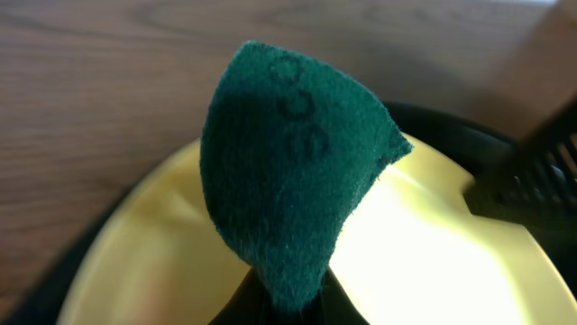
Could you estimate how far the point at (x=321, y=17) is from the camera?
The depth is 30.9 centimeters.
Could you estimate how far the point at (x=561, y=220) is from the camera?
The depth is 11.2 centimeters.
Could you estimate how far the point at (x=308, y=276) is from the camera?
The depth is 6.9 centimeters.
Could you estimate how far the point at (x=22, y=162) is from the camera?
The depth is 13.5 centimeters.
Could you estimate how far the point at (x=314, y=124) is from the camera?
The depth is 6.9 centimeters.
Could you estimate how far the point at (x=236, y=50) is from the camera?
The depth is 23.4 centimeters.
